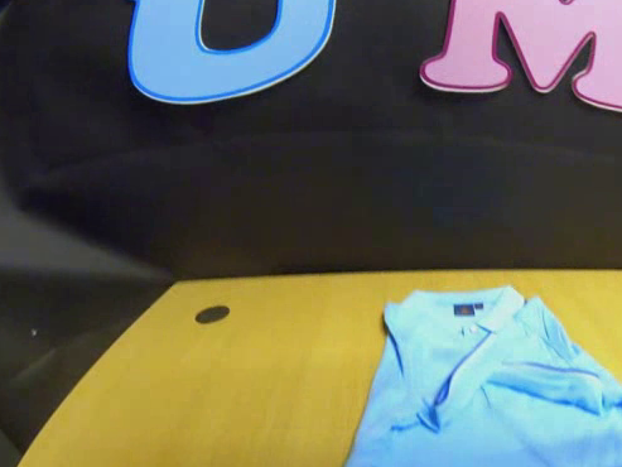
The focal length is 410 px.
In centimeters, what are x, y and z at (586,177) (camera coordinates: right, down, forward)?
(37.6, -11.4, 47.9)

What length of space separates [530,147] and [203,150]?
1.471 ft

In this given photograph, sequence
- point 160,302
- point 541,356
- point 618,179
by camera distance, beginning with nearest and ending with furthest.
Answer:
point 541,356, point 618,179, point 160,302

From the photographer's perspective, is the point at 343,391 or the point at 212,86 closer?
the point at 343,391

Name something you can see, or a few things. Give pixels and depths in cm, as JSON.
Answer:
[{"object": "wooden table", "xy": [188, 444], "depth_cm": 31.4}, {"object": "light blue polo shirt", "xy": [516, 419], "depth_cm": 26.5}]

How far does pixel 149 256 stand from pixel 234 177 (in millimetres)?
234

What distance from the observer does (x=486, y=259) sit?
573mm

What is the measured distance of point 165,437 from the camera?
12.94 inches

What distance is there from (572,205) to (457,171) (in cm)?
18.6

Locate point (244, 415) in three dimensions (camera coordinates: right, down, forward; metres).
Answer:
(-0.074, 0.185, 0.344)

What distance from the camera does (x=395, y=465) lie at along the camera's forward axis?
0.249m

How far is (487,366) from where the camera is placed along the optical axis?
0.326 meters

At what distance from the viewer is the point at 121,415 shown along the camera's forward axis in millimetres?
372

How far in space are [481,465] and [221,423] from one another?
0.239 m

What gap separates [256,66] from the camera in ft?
1.605

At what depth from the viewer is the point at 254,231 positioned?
24.98 inches

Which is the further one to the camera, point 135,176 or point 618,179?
point 135,176

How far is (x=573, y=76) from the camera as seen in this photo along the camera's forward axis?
41.7cm
